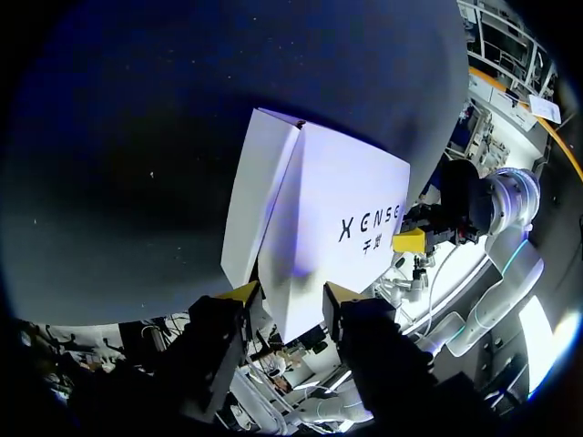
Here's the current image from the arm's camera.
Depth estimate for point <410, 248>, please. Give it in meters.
0.196 m.
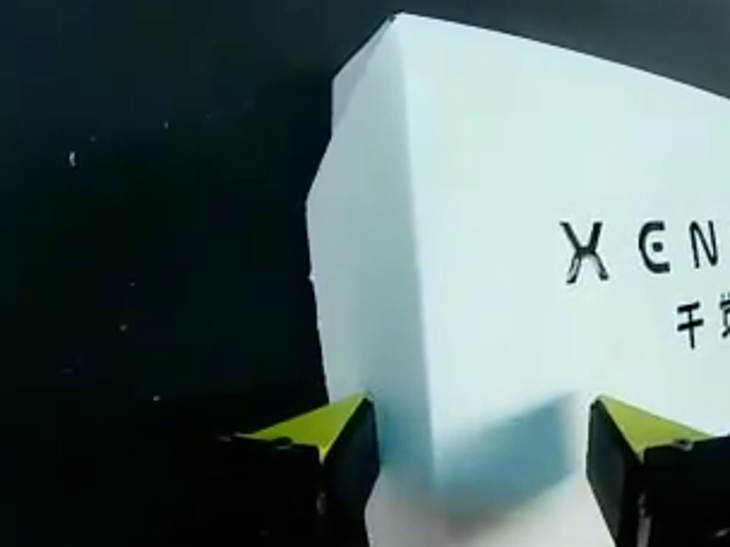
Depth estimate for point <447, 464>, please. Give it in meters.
0.099 m.
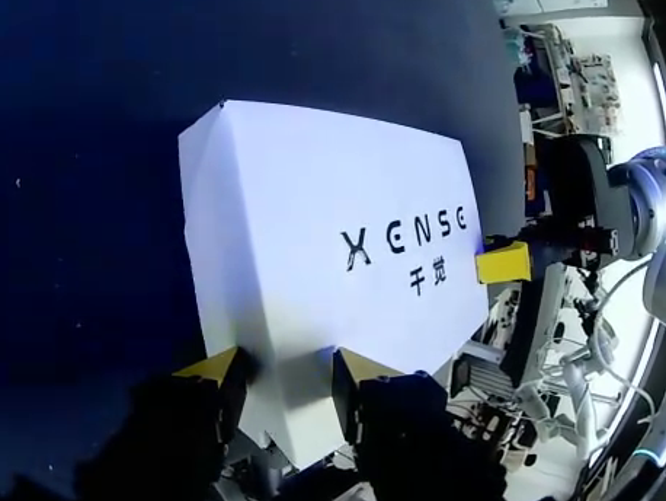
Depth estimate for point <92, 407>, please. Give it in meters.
0.097 m.
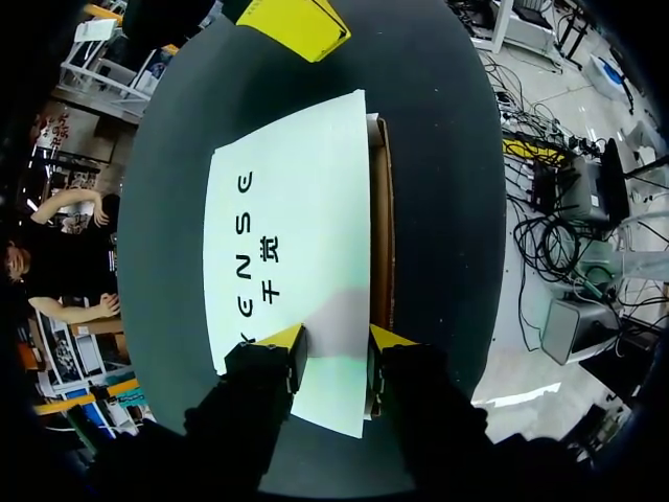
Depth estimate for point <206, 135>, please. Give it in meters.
0.214 m.
